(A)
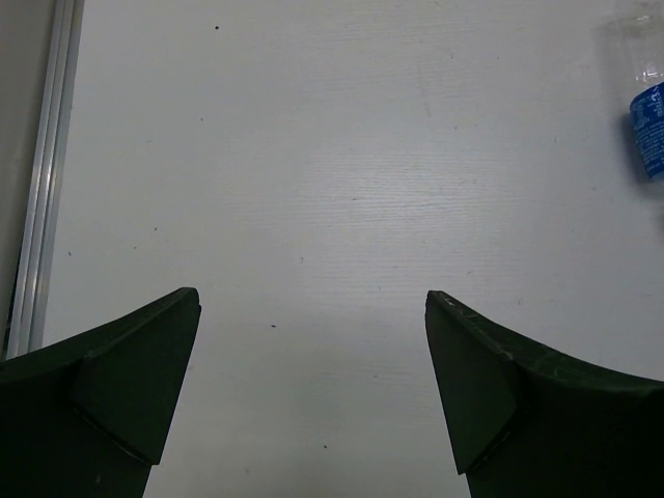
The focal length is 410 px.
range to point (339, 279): 37.5 cm.
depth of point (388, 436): 35.1 cm.
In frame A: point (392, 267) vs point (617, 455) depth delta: 31.6 cm.
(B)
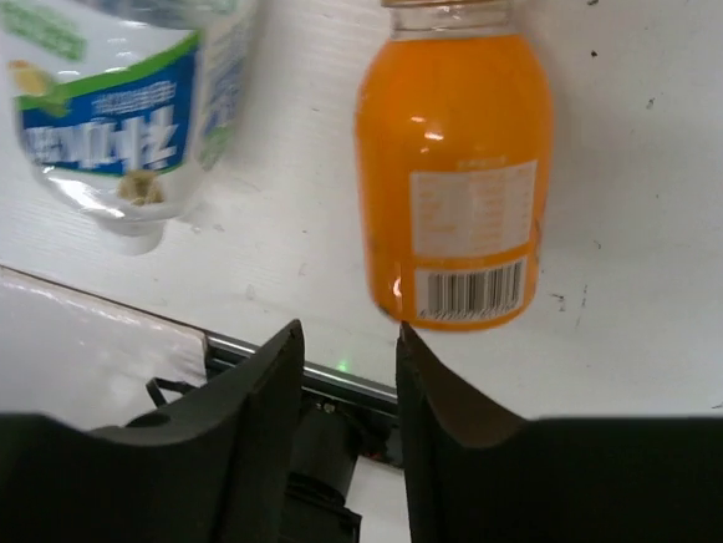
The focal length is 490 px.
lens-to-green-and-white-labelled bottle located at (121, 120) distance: 15.1 cm.
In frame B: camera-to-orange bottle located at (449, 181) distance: 13.9 cm.
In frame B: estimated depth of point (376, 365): 32.6 cm.
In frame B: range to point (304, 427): 34.0 cm.
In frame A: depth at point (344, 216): 38.2 cm.
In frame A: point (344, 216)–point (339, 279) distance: 5.9 cm.
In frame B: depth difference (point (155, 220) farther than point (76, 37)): 5.5 cm.
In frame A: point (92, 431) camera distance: 8.5 cm.
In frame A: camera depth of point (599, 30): 38.2 cm.
